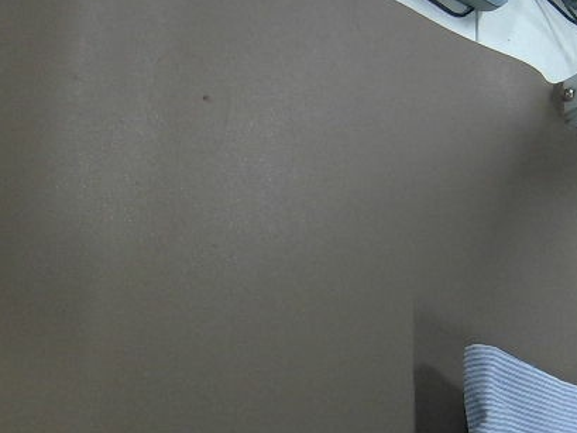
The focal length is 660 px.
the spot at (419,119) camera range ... 37.7 cm.
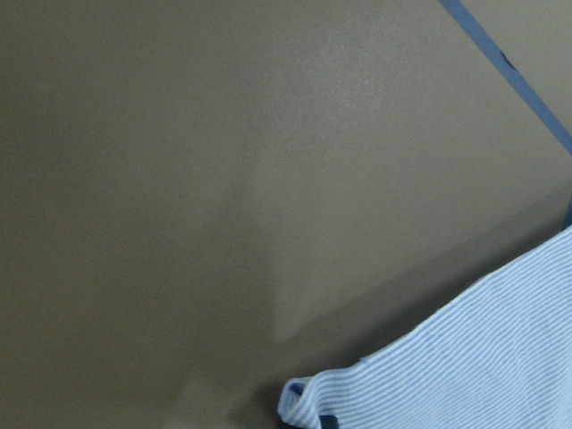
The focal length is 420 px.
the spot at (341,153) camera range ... 16.6 cm.
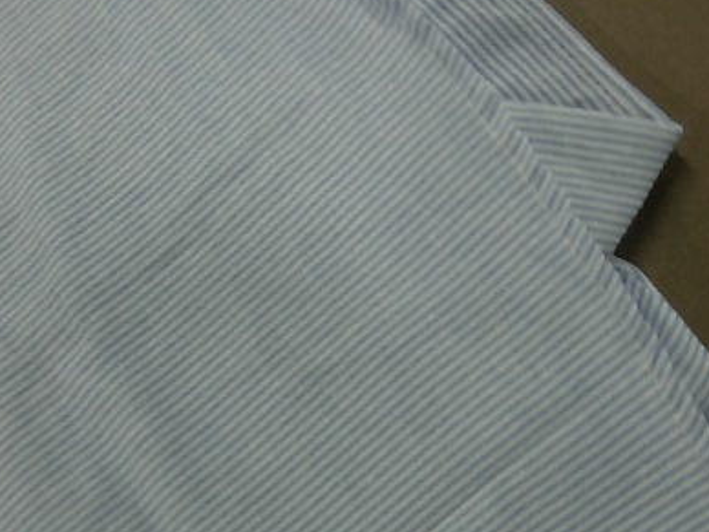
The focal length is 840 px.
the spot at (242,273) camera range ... 23.4 cm.
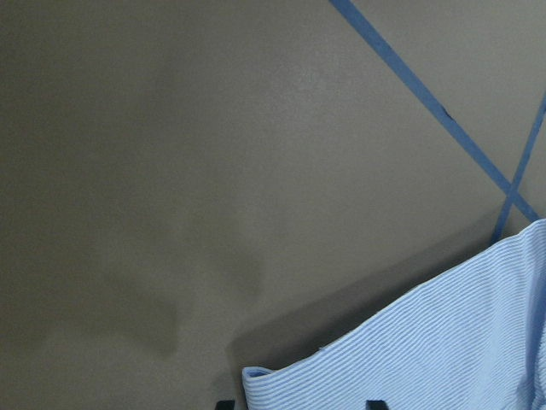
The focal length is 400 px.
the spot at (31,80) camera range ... 14.3 cm.
